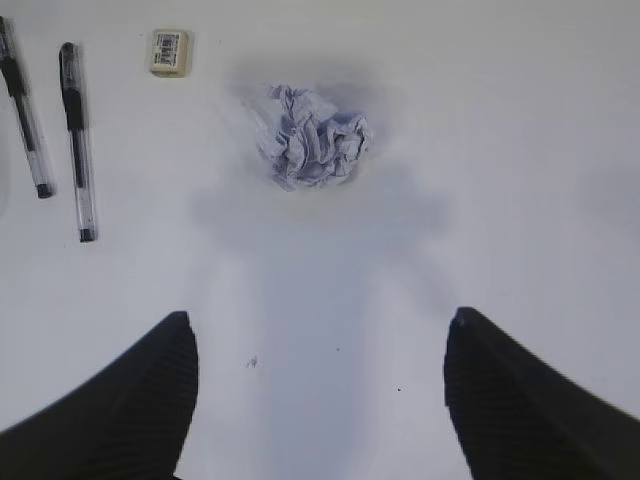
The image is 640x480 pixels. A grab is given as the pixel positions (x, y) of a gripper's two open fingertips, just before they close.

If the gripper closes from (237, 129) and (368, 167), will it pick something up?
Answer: Yes

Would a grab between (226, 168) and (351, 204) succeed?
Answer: No

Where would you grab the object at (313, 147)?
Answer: [[279, 207], [337, 78]]

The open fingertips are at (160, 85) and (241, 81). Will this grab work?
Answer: No

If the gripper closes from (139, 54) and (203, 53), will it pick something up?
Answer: Yes

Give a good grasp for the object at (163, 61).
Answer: [[142, 56], [200, 55]]

